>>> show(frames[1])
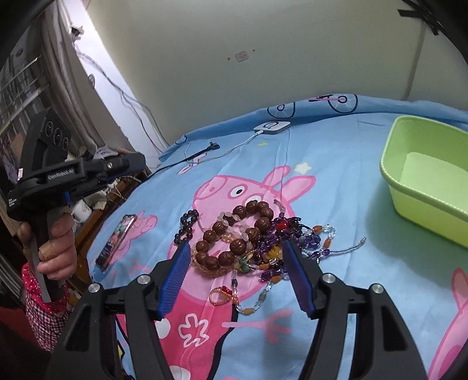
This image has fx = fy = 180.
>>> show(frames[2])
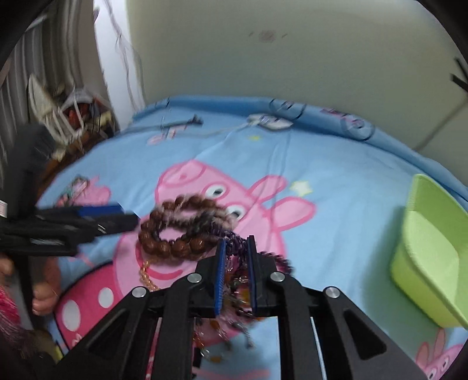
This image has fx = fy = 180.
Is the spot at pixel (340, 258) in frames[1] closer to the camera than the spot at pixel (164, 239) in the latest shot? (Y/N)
Y

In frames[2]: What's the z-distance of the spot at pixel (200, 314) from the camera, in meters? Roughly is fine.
0.06 m

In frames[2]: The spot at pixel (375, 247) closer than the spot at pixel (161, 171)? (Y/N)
Y

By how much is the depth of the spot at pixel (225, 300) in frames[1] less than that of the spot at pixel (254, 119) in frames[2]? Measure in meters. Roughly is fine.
0.21 m

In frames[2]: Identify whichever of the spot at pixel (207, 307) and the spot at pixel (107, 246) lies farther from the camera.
The spot at pixel (107, 246)

